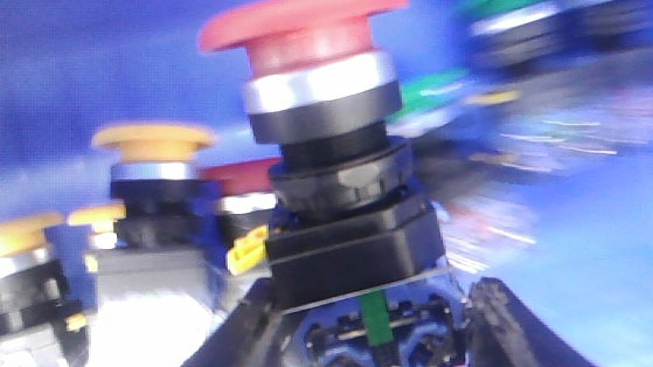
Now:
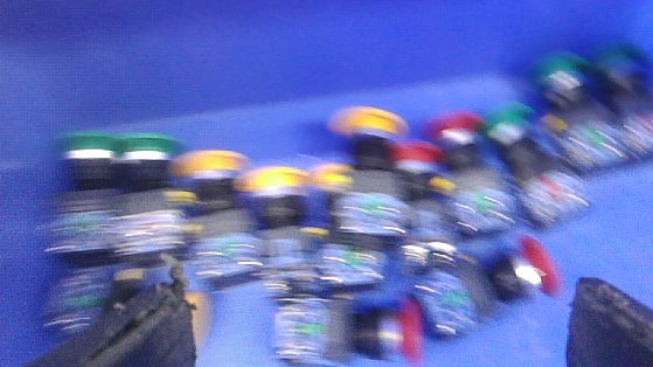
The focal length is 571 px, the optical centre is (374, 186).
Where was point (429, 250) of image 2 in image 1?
hidden
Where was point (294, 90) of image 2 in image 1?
[27, 45]
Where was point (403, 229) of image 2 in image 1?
hidden
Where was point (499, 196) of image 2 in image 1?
hidden
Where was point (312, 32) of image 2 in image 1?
out of view
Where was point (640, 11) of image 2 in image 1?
out of view
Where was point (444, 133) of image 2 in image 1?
hidden
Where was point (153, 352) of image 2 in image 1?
on the gripper
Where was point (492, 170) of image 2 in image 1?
hidden
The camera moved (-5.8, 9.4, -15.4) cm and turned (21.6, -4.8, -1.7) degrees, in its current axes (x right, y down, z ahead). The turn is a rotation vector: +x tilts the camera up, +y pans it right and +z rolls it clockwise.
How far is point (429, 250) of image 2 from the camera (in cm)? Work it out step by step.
Match in image 1: hidden, so can't triangulate
Depth ≈ 33.1 cm
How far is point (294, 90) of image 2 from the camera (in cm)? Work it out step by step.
Match in image 1: (27, 45)
Lens distortion: small
Without the rotation = (27, 45) rotated by (-21.6, 4.8, 1.7) degrees = (97, 256)
Parallax in x = 97 − 294 = -197 px
Pixels from centre = 97 − 374 = -277 px
Depth = (focal length × move right − pixels from centre × move ahead) / parallax = (571 × (-5.8) − (-277) × (-15.4)) / (-197) = (-3311.8 − 4265.8) / (-197) = -7577.6 / (-197) = 38.5 cm
